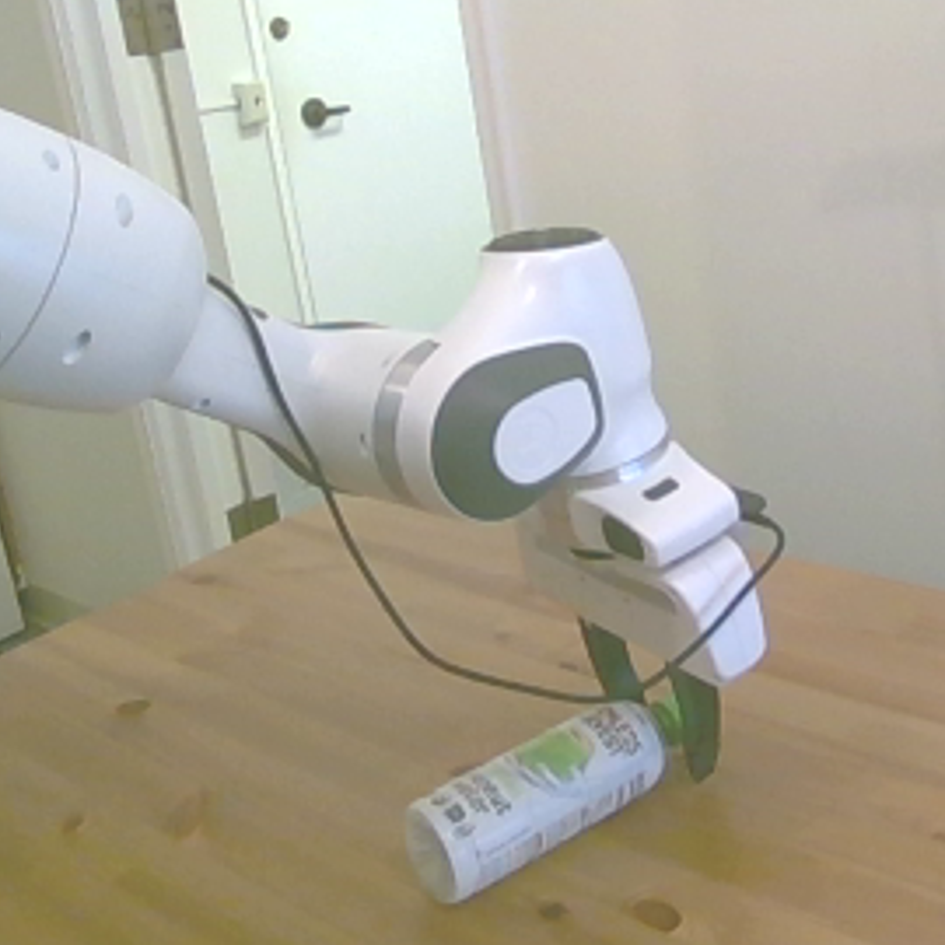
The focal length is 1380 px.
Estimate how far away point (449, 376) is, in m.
0.68
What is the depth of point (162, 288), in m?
0.54
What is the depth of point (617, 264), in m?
0.75
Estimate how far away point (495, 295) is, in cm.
72.2
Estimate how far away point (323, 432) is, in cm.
73.8
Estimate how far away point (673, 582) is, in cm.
73.8
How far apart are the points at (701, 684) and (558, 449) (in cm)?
19.1
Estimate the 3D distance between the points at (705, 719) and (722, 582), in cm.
11.4
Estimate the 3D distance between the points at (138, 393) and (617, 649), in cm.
41.5
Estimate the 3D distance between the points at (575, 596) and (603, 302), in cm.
21.6
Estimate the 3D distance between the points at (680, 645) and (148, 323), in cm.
36.8
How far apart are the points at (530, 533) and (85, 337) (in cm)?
40.7
